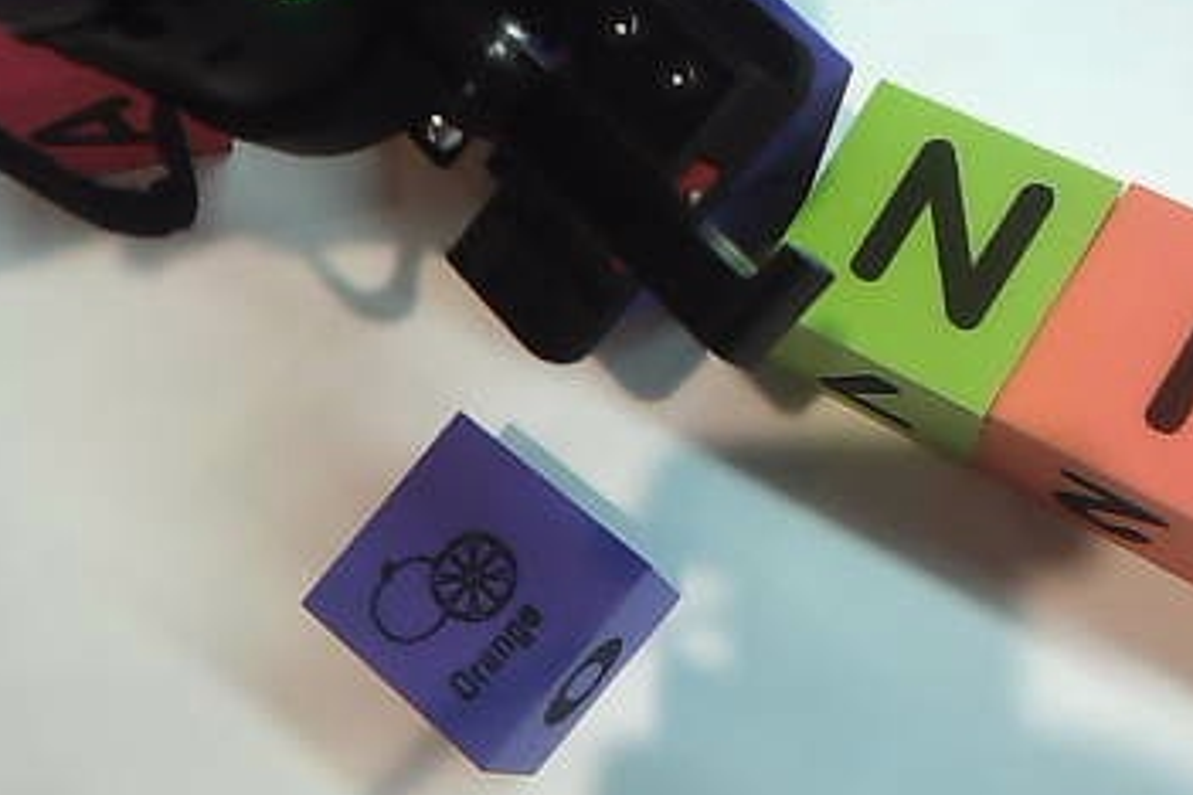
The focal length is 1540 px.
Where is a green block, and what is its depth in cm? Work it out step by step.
Position in the image: (946, 225)
Edges: (813, 195), (1037, 323)
Size in the image = √((1037 - 813)² + (323 - 195)²) = 258 px
True size ≈ 4.9 cm
Depth = focal length · true size / size in the image = 1540 · 4.9 / 258 = 29.2 cm
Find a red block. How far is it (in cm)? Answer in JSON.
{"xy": [86, 117], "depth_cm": 38.2}
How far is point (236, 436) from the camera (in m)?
0.390
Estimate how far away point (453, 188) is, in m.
0.390
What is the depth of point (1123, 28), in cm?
35.3
